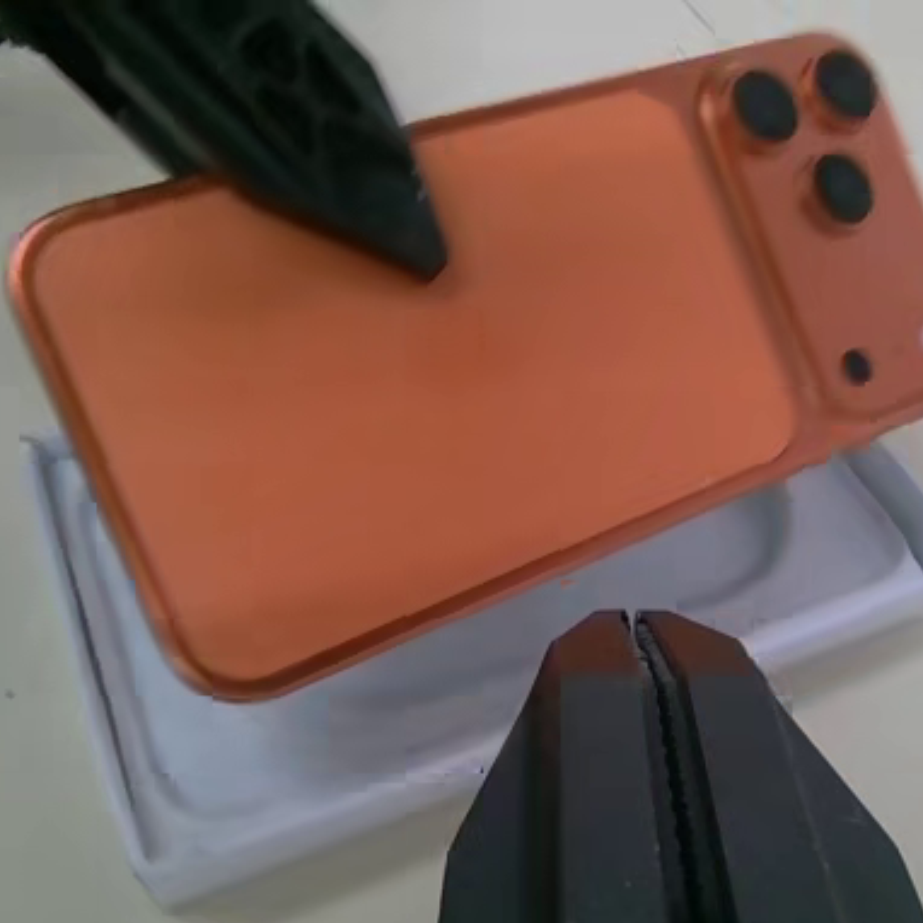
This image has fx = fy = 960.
Side to side, the width of the phone at pixel 692,300 is about 0.076 m.
Looking through the camera, the phone at pixel 692,300 is about 0.173 m away.
The distance from the camera to the white tray at pixel 225,791 is 0.176 m.
